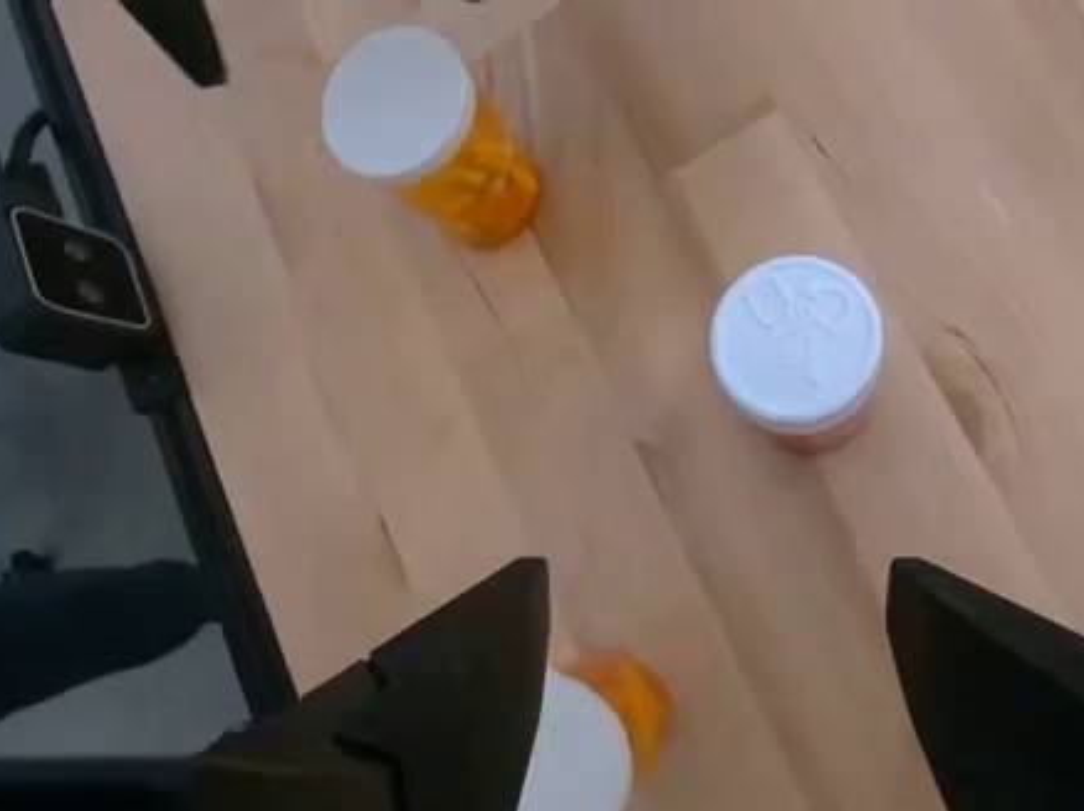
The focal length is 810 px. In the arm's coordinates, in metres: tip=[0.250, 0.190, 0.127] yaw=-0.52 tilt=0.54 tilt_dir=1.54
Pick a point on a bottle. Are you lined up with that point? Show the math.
Bottle: pixel (419, 137)
Going straight down, the gripper lands at: (815, 559)
Offset right in the image ≈ -0.099 m
Offset up in the image ≈ 0.115 m
Image right, in the arm's axes = (cos(yaw), sin(yaw)) = (cos(-0.52), sin(-0.52)) = (0.868, -0.497)
Image up, in the arm's axes = (-sin(yaw), cos(yaw)) = (0.497, 0.868)
Move = offset right × image right + offset up × image up = -0.099 × (0.868, -0.497) + 0.115 × (0.497, 0.868) = (-0.029, 0.149) m
New position = tip + move = (0.250, 0.190) + (-0.029, 0.149) = (0.221, 0.339) m
Distance to move = √((-0.029)² + 0.149²) = 0.152 m
Lined up (within 0.02 m)? 0.152 ≥ 0.02, so no
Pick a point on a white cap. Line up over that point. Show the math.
White cap: pixel (402, 90)
Going straight down, the gripper lands at: (815, 559)
Offset right in the image ≈ -0.104 m
Offset up in the image ≈ 0.129 m
Image right, in the arm's axes = (cos(yaw), sin(yaw)) = (cos(-0.52), sin(-0.52)) = (0.868, -0.497)
Image up, in the arm's axes = (-sin(yaw), cos(yaw)) = (0.497, 0.868)
Move = offset right × image right + offset up × image up = -0.104 × (0.868, -0.497) + 0.129 × (0.497, 0.868) = (-0.026, 0.164) m
New position = tip + move = (0.250, 0.190) + (-0.026, 0.164) = (0.224, 0.354) m
Distance to move = √((-0.026)² + 0.164²) = 0.166 m
Lined up already (within 0.02 m)? 0.166 ≥ 0.02, so no
